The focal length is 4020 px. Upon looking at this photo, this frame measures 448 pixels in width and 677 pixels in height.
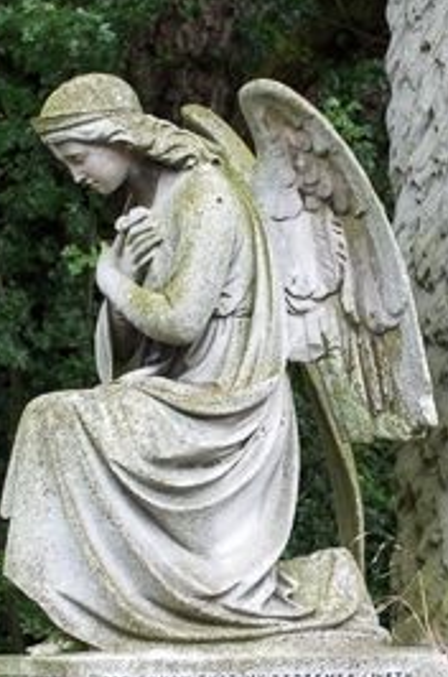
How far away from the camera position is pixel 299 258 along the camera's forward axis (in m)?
11.6

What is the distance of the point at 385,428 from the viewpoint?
1143cm

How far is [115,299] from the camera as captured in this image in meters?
11.2

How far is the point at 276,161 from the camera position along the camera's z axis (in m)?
11.6

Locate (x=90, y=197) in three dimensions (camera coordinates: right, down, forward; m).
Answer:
(-0.56, -0.59, 16.73)

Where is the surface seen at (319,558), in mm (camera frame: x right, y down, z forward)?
(269, 621, 11318)

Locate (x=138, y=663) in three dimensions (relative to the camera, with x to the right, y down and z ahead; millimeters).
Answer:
(-219, 834, 10319)

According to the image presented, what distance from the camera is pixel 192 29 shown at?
1713 centimetres

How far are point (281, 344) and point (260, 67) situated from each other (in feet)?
20.0

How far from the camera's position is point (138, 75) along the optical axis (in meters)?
17.0

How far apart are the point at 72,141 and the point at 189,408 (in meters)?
0.97

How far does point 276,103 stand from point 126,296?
774 mm

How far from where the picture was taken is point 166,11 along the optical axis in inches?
672

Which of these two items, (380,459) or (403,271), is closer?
(403,271)

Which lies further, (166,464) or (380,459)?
(380,459)

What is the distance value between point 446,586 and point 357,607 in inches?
18.7

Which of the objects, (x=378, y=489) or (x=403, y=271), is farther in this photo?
(x=378, y=489)

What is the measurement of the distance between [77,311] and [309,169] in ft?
16.3

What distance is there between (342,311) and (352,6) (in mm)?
5813

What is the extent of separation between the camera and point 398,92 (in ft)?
40.4

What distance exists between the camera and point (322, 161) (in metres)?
11.6
